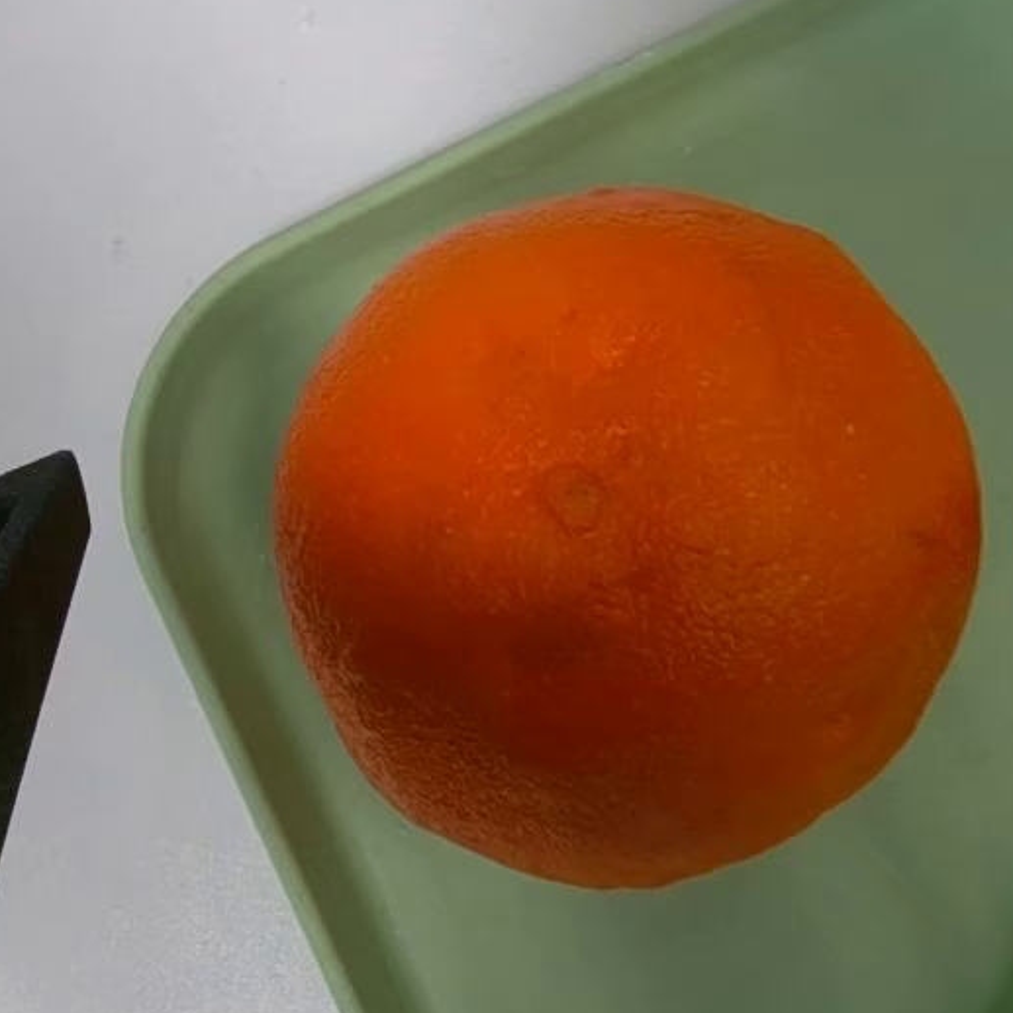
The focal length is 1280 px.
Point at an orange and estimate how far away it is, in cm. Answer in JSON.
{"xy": [626, 482], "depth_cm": 10.6}
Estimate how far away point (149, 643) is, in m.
0.19
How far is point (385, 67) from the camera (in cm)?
19.1
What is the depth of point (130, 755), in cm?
18.5
